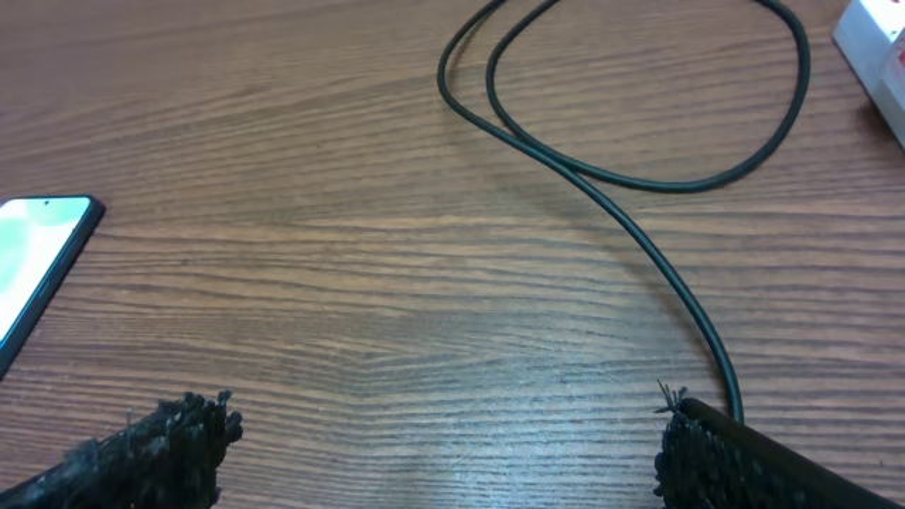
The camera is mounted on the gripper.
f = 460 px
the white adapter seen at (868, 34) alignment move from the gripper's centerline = right 21cm; up 8cm
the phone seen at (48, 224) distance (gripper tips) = 31cm
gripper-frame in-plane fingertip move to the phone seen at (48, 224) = left 24cm; down 3cm
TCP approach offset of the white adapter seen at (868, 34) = 18cm
